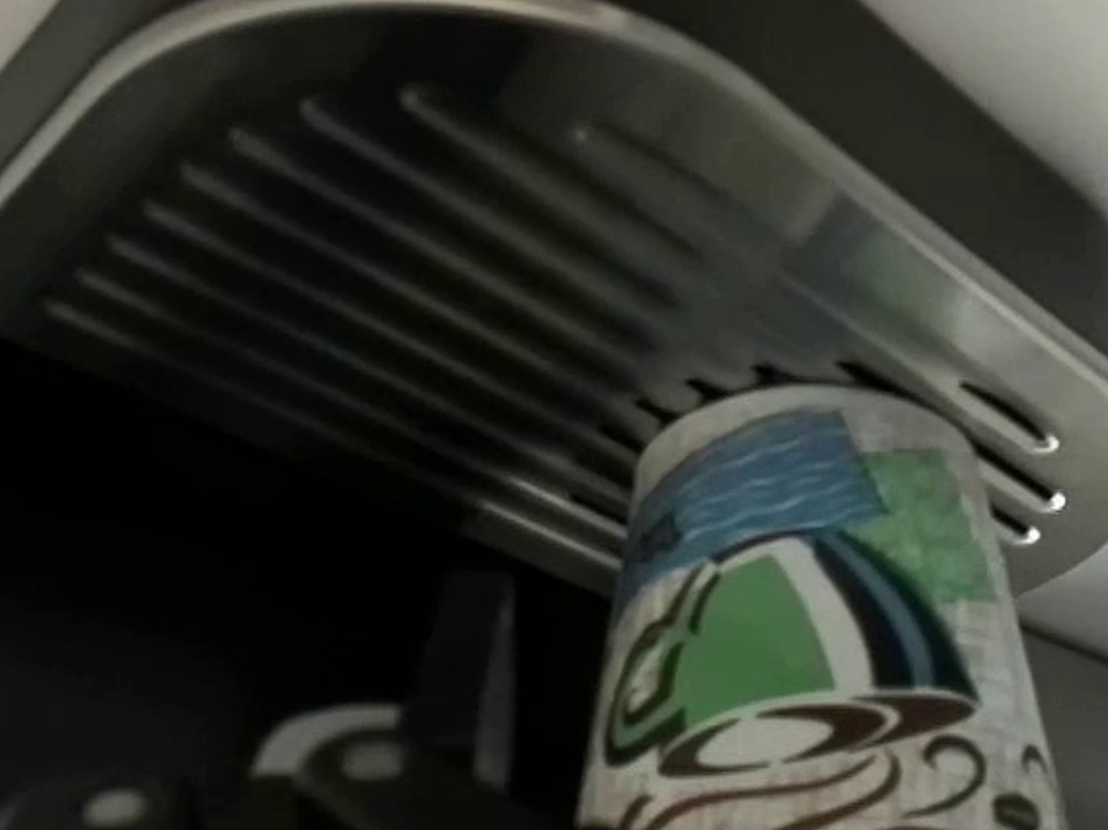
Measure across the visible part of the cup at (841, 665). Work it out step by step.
Real span ≈ 6.2 cm
Opposite edges: (603, 661), (1029, 669)
Span in the image = √((1029 - 603)² + (669 - 661)²) = 426 px
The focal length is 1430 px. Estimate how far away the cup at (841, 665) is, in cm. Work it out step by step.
Distance = focal length · real span / span in the image = 1430 · 6.2 / 426 = 20.8 cm
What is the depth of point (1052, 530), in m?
0.264
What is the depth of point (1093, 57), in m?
0.218
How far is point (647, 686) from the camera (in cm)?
20.5
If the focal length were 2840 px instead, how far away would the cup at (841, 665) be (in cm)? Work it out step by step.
Distance = focal length · real span / span in the image = 2840 · 6.2 / 426 = 41.3 cm
